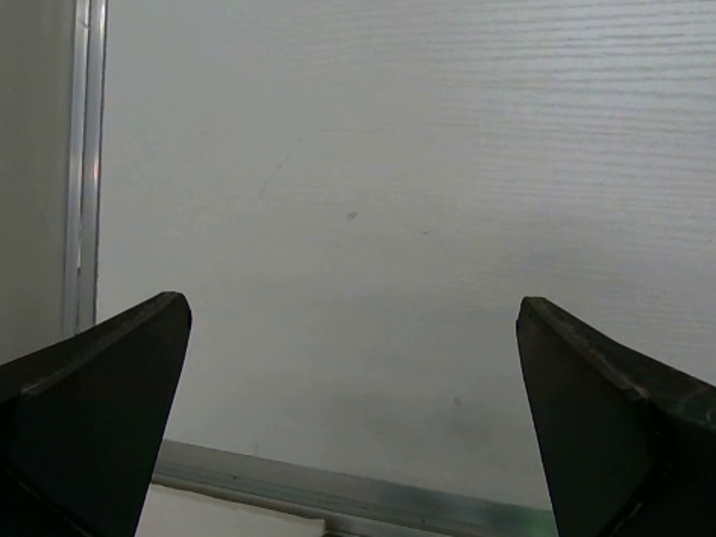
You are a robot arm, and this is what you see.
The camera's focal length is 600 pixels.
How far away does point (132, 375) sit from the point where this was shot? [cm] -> 11.9cm
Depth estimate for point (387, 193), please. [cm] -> 29.3cm
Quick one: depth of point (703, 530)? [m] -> 0.066m
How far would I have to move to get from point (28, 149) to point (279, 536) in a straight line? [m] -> 0.280m
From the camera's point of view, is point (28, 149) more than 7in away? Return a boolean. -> true
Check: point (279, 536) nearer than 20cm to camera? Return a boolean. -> false
